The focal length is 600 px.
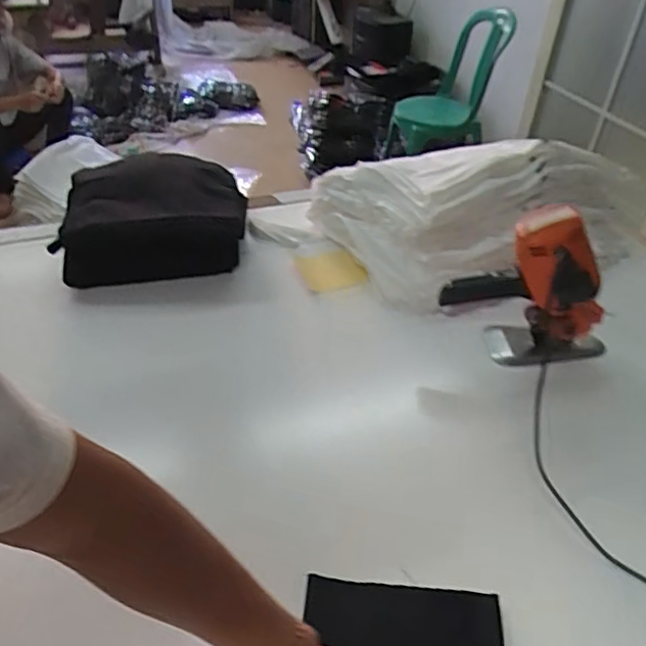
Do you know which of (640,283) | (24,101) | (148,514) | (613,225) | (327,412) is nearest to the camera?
(148,514)

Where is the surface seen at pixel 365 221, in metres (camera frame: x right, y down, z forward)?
(0.079, -0.190, 1.128)

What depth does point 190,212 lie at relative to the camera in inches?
40.08

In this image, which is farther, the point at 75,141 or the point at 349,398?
the point at 75,141

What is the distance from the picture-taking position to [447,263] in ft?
3.399

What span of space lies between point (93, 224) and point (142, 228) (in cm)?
8.9

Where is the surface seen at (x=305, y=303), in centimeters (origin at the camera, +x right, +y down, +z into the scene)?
(-3.1, -3.5, 105.1)

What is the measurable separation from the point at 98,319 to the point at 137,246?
5.51 inches

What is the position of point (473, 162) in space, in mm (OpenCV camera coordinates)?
(279, -297, 1113)

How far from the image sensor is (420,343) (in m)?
0.977

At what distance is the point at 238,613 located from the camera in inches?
18.07

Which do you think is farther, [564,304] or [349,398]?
[349,398]

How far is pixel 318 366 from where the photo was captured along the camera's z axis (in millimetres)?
984

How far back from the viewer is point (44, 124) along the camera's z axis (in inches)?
100.27

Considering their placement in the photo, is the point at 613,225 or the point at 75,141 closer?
the point at 613,225

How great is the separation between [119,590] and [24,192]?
7.581 ft

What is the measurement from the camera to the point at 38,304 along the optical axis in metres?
1.007

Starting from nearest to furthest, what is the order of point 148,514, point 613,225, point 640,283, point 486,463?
point 148,514, point 486,463, point 640,283, point 613,225

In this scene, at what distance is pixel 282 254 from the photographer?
1152mm

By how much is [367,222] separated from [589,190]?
41.6 cm

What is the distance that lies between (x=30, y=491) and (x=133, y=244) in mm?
745

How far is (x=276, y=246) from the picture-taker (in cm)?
117.1

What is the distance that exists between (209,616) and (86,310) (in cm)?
66.9
